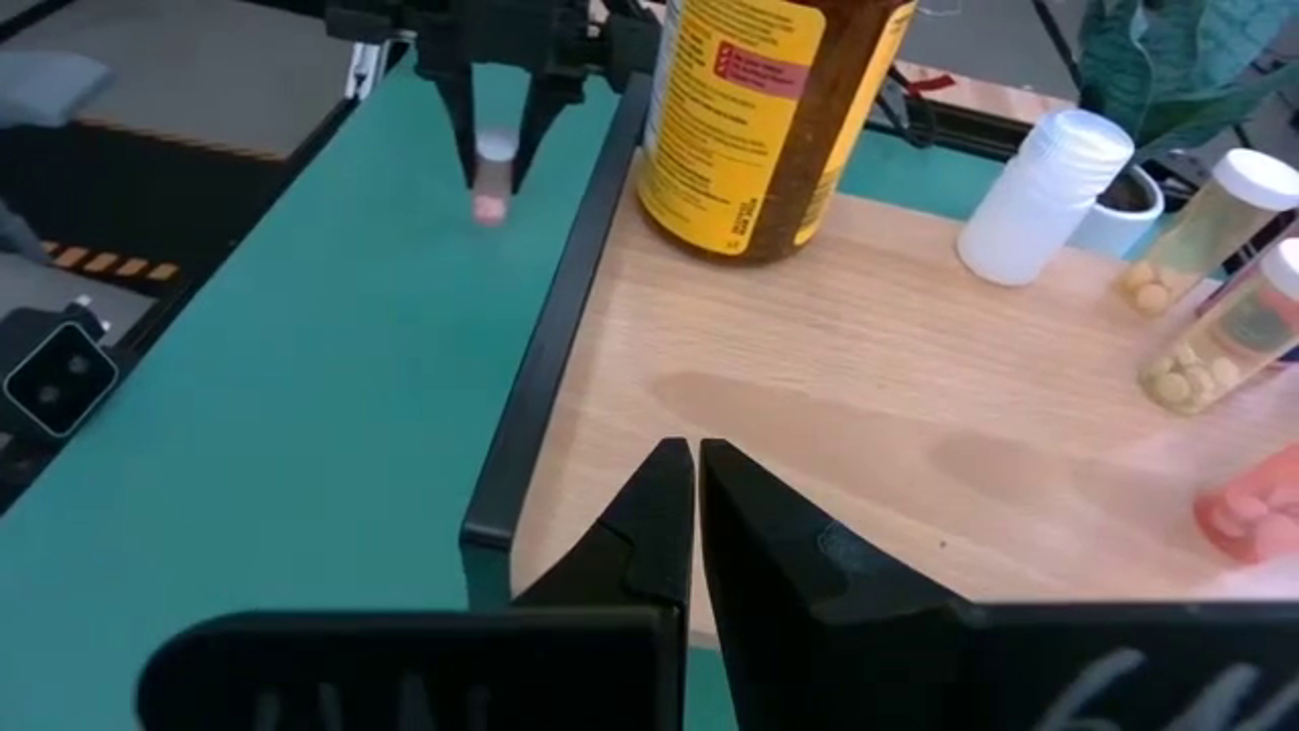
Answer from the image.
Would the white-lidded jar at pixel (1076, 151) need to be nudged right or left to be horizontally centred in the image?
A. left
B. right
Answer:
A
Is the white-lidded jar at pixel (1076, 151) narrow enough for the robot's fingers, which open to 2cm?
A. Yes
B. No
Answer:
B
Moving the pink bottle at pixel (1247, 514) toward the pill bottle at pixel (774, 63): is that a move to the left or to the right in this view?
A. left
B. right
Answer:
A
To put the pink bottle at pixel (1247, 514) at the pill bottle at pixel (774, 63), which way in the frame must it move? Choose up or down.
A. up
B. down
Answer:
A
